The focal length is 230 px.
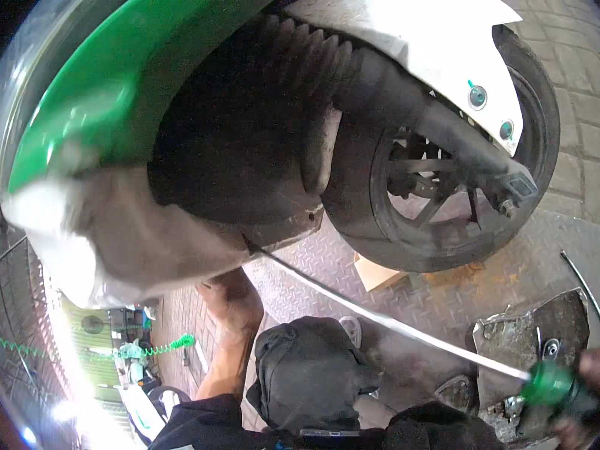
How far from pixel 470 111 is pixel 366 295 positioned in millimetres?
555

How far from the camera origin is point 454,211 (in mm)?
471

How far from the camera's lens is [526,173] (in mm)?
160

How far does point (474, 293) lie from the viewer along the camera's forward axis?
15.16 inches

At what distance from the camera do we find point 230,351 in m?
0.278

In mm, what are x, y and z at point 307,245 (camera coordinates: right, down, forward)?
(28, 72, 818)

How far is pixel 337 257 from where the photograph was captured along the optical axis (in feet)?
2.324

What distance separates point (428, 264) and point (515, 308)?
0.245 metres

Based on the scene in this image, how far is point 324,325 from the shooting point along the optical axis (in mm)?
249

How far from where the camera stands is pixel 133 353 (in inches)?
175.91

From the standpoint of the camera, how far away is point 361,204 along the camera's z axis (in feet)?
0.928

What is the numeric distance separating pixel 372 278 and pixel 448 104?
44.0 centimetres

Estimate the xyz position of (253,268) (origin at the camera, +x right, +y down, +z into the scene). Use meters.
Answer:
(-0.220, 0.207, 1.070)

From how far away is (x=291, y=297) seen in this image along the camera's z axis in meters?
0.840

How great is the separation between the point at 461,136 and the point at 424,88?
0.054 meters

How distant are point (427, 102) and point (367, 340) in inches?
23.45

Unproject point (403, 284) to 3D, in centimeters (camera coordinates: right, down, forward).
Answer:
(25.8, 15.2, 52.4)
